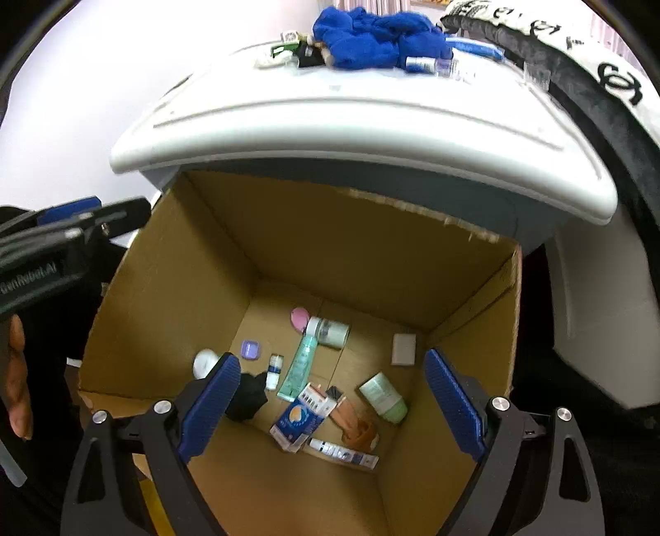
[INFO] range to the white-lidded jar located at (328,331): 0.413 m
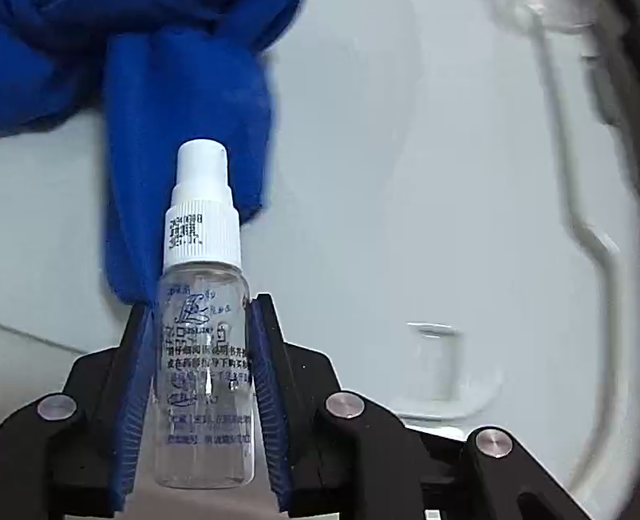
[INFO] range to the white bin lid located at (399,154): 0.195 m
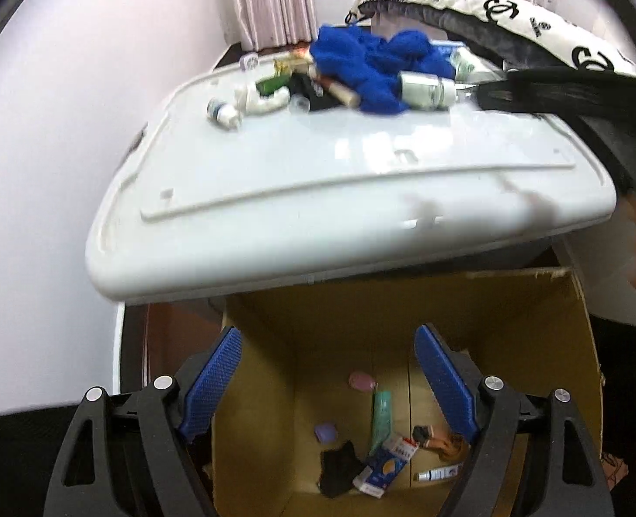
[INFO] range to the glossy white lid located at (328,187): 0.202 m
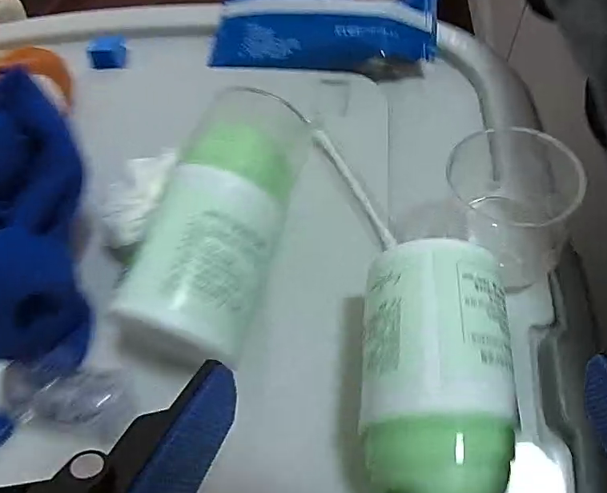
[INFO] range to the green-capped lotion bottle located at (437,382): 0.120 m
